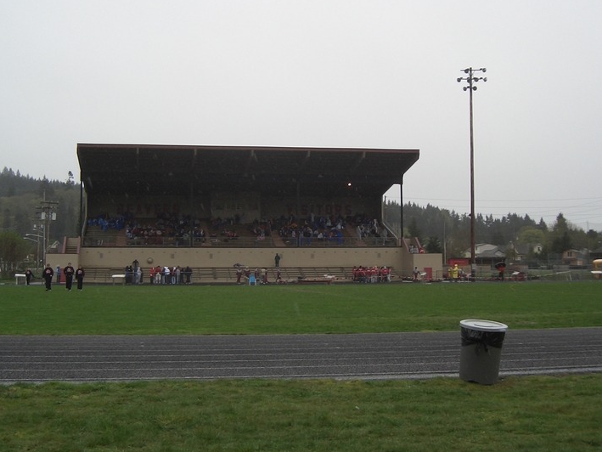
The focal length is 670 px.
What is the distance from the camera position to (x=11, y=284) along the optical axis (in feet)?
163

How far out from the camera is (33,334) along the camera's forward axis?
55.4ft

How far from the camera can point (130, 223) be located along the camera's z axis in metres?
59.6

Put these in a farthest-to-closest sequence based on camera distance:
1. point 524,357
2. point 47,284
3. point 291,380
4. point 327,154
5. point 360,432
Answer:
point 327,154, point 47,284, point 524,357, point 291,380, point 360,432

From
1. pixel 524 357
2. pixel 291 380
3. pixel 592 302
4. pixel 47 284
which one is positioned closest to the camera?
pixel 291 380

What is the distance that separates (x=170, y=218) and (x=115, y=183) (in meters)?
5.83

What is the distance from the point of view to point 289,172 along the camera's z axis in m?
59.1

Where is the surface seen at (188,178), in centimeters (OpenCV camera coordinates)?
(-990, -413, 5855)

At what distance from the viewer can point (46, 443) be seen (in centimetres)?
702

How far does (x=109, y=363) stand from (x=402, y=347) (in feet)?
19.9

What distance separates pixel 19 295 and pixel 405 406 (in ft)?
97.5

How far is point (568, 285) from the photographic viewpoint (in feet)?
149

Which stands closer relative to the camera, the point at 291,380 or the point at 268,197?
the point at 291,380

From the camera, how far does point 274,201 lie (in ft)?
212

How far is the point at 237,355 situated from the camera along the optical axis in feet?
44.5

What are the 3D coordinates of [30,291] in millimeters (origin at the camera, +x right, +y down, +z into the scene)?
(-15189, 3695, 37714)

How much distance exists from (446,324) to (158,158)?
130ft

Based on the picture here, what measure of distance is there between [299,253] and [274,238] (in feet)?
10.6

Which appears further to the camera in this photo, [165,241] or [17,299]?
[165,241]

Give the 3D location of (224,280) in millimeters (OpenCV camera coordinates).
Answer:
(-6120, 4372, 53770)

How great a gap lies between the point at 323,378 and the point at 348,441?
3820 mm

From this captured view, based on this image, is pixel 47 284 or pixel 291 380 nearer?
pixel 291 380

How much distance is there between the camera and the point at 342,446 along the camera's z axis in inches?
271
